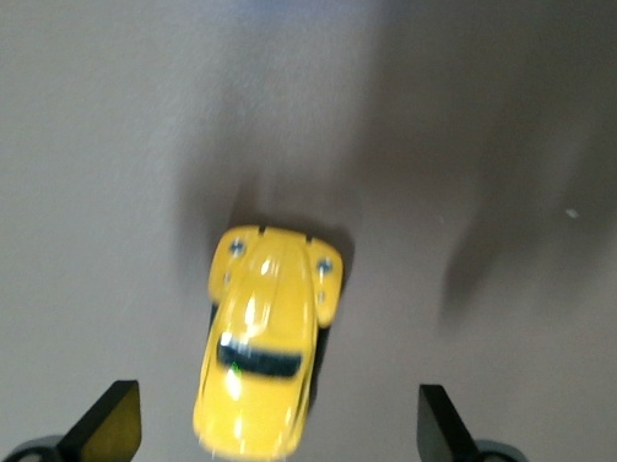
### I'm curious how long the car seen at column 260, row 342 is. Round it.
~8 cm.

### Would you mind estimating how wide the car seen at column 260, row 342 is? Round it.
~4 cm.

### How far off is the car seen at column 260, row 342 from whoever took this picture? Round it.
~16 cm.

